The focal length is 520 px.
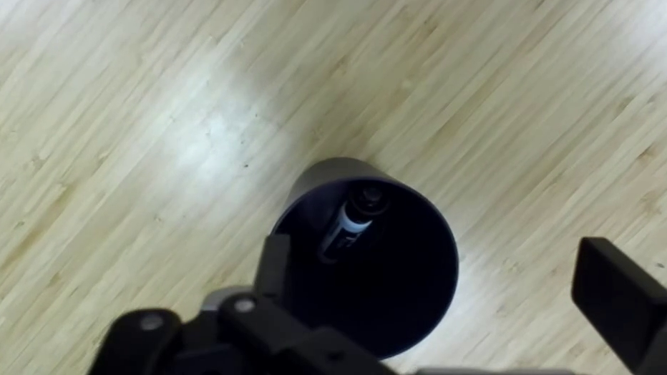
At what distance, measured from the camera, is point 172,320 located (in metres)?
0.109

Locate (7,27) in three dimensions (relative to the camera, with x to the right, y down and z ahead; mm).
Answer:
(-193, -95, 313)

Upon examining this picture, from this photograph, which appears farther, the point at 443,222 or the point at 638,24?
the point at 638,24

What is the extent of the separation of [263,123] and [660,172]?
10.72 inches

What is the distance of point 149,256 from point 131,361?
26.7 centimetres

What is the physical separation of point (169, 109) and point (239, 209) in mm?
76

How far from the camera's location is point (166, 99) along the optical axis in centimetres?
32.7

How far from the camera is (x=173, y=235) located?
0.346 meters

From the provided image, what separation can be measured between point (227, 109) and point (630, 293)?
256mm

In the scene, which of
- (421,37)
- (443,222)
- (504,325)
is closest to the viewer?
(443,222)

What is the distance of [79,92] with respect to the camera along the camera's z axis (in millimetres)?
323

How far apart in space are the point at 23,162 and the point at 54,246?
0.057 metres

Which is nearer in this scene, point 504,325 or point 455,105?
point 455,105

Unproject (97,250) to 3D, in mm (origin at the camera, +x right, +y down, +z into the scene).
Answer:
(-154, 42, 345)

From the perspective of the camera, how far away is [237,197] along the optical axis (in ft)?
1.127

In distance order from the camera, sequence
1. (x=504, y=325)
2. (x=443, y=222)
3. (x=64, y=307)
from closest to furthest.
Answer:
(x=443, y=222) → (x=64, y=307) → (x=504, y=325)

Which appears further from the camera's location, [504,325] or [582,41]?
[504,325]

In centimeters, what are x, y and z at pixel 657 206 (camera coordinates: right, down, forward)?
(22.7, 1.3, 36.6)

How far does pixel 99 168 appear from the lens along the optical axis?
1.093 ft

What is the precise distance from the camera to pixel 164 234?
346mm

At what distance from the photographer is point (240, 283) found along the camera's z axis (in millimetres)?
357

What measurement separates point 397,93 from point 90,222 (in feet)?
0.704

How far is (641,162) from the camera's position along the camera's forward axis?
0.358 meters
